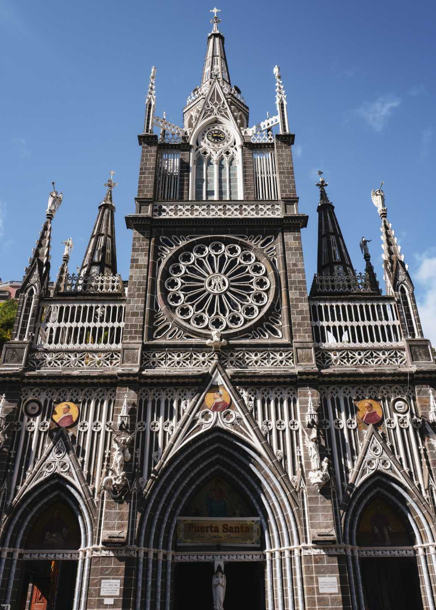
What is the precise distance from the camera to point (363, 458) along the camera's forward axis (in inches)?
655

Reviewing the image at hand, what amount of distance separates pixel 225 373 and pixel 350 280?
8055 millimetres

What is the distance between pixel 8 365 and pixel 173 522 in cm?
733

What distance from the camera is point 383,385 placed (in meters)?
17.9

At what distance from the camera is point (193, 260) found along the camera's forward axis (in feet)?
67.5

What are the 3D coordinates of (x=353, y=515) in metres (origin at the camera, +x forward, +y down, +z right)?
(16.01, 6.21, 3.98)

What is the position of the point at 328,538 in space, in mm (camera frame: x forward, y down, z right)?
(15142, 6509, 3081)

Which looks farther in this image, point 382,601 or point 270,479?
point 382,601

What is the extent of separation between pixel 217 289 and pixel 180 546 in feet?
28.6

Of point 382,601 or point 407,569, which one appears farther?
point 382,601

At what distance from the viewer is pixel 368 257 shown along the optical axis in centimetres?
2621

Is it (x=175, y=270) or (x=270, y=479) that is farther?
(x=175, y=270)

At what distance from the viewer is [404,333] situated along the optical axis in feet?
61.5

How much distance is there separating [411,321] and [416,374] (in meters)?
2.11

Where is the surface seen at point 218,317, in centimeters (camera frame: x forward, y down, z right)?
(1926, 44, 2)

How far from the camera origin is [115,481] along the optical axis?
50.7 feet

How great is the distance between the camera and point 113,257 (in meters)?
30.1

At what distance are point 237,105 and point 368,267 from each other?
33.4 feet

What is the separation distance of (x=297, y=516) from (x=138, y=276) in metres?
9.72

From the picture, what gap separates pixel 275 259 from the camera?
67.7 ft

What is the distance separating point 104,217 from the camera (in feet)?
101
